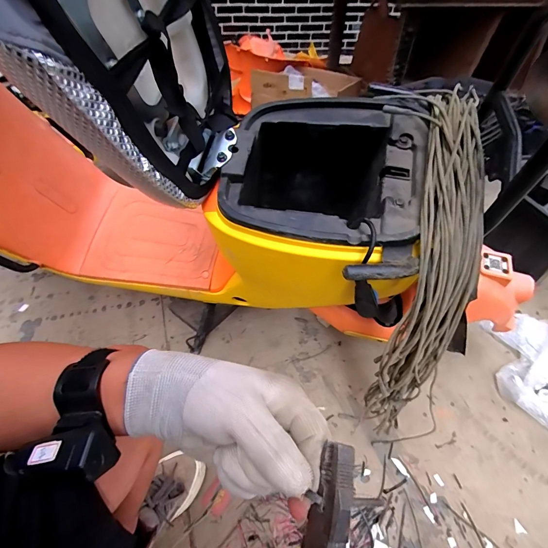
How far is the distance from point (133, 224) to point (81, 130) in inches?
21.42

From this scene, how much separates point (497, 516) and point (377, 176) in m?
0.727

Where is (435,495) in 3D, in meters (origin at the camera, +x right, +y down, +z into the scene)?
(0.339, 0.466, 0.661)

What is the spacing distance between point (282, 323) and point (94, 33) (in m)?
0.761

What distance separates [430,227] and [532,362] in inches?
30.28

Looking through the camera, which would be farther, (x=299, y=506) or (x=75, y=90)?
(x=75, y=90)

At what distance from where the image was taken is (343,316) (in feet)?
2.330

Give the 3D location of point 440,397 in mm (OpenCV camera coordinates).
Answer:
(430, 319, 809)

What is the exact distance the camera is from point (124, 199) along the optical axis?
80.9 centimetres

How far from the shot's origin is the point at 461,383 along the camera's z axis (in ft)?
2.776

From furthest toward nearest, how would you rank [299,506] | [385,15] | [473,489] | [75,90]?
[385,15]
[473,489]
[75,90]
[299,506]

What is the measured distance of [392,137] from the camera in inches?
18.07

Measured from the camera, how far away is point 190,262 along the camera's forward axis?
75.4 centimetres

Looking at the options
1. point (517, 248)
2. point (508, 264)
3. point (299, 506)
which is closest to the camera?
point (299, 506)

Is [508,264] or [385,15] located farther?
[385,15]

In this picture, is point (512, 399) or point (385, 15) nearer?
point (512, 399)

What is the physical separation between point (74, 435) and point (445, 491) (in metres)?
0.755

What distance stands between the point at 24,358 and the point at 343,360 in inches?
29.31

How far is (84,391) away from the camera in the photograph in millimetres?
243

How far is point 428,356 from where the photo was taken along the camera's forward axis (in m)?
0.468

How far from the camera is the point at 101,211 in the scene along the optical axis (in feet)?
2.482

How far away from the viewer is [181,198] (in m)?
0.399

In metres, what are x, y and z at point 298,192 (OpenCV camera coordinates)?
(0.052, -0.172, 0.660)
